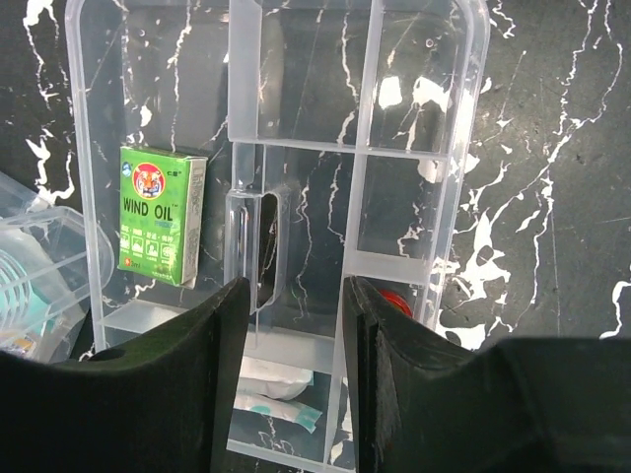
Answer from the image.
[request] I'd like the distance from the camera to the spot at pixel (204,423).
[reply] The depth at the spot at pixel (204,423) is 8.6 cm.
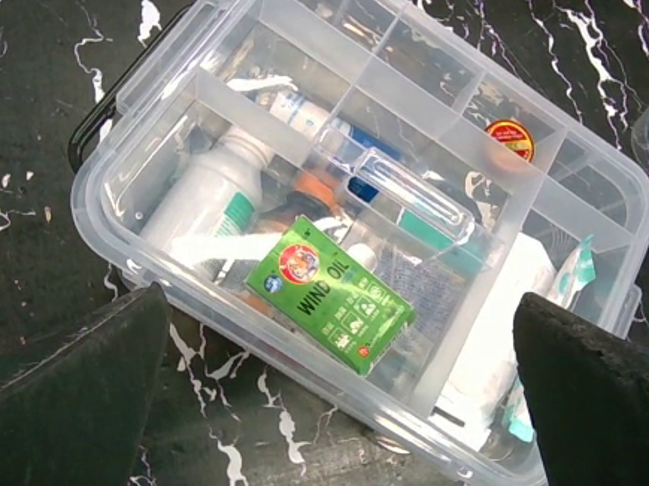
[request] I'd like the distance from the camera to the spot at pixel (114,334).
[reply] The depth at the spot at pixel (114,334) is 11.9 cm.
